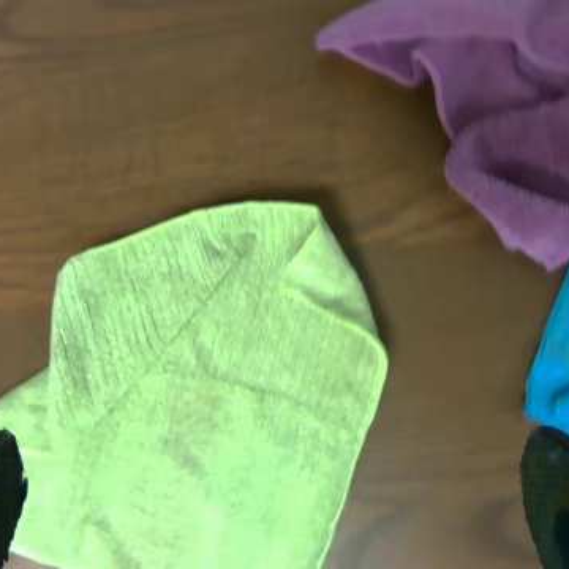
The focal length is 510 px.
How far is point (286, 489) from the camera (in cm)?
35.2
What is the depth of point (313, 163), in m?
0.386
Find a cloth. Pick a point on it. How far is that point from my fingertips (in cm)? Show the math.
Where the fingertips would meet: at (262, 470), depth ≈ 9.5 cm
Cloth: at (190, 419), depth ≈ 36.8 cm
Forward = object depth - fingertip depth = 36.8 - 9.5 = 27.3 cm
Right of the fingertips ≈ -5.2 cm
Down from the fingertips ≈ 6.3 cm
Straight-line distance = √(forward² + right² + down²) = √(27.3² + (-5.2)² + 6.3²) = 28.5 cm
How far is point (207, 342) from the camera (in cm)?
37.4
